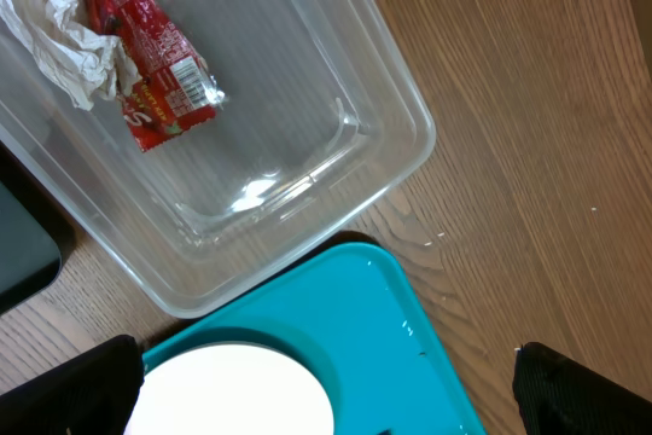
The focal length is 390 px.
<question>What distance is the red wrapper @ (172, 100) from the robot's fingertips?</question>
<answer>Approximately 0.226 meters.</answer>
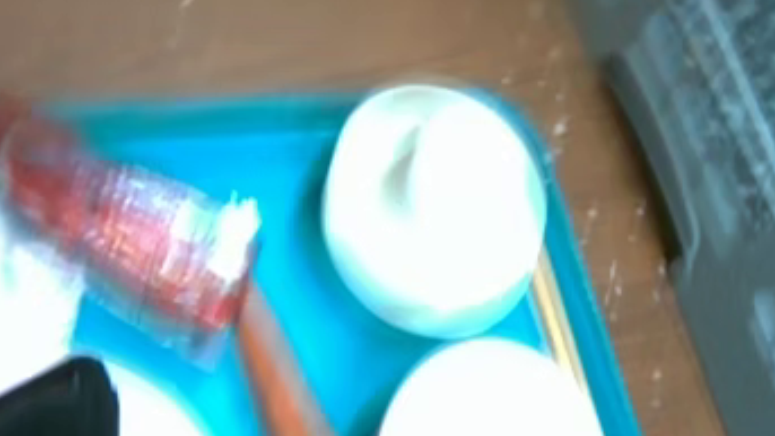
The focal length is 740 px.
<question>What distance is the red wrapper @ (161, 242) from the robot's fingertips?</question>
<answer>Approximately 0.282 meters.</answer>
